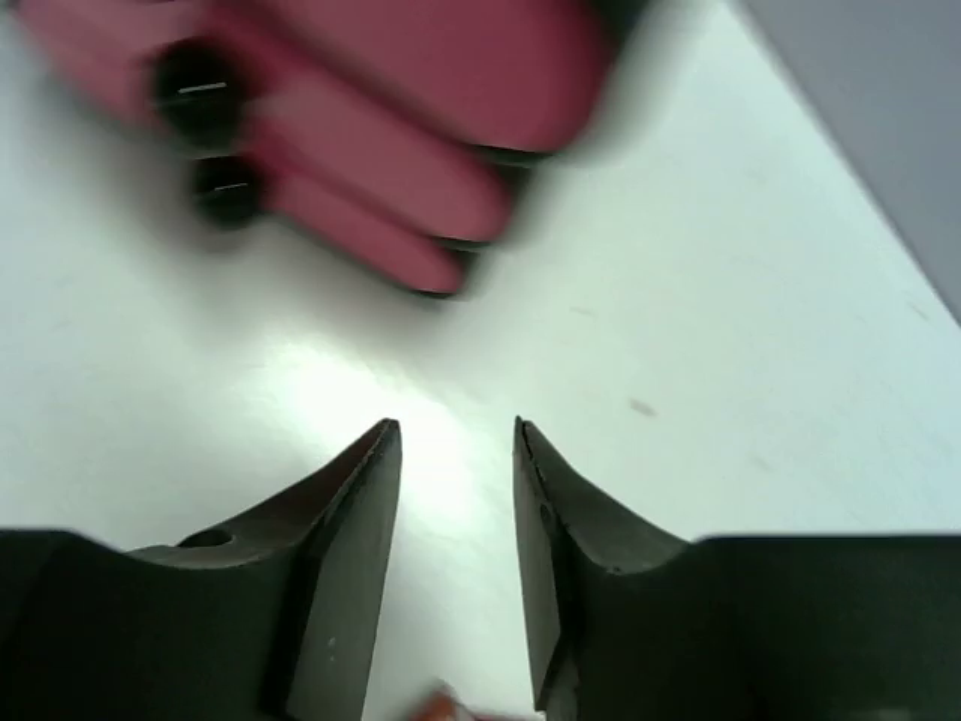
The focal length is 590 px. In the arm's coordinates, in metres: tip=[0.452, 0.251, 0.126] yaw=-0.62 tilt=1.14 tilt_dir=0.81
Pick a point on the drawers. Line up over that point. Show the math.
Drawers: pixel (376, 135)
Spot straight below the gripper: (391, 464)
Offset right in the picture ≈ -0.024 m
Offset up in the picture ≈ 0.084 m
Picture right, in the arm's axes = (cos(yaw), sin(yaw)) = (cos(-0.62), sin(-0.62)) = (0.814, -0.581)
Picture up, in the arm's axes = (-sin(yaw), cos(yaw)) = (0.581, 0.814)
Move = offset right × picture right + offset up × picture up = -0.024 × (0.814, -0.581) + 0.084 × (0.581, 0.814) = (0.029, 0.082) m
New position = tip + move = (0.452, 0.251) + (0.029, 0.082) = (0.481, 0.333) m
Distance to move = √(0.029² + 0.082²) = 0.087 m
Lined up already (within 0.02 m)? 0.087 ≥ 0.02, so no
